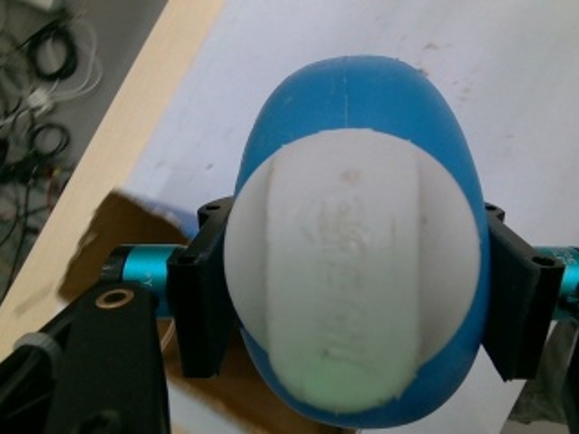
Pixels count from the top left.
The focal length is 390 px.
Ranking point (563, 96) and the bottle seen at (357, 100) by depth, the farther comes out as point (563, 96).
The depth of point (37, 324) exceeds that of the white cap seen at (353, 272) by 43.6 centimetres.
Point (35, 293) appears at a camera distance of 50.5 centimetres.
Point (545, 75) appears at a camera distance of 40.7 centimetres.
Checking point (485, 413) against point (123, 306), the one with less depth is point (123, 306).
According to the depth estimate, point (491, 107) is 41.4 centimetres from the camera.
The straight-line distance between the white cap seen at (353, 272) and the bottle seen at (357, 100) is 4.0 centimetres.
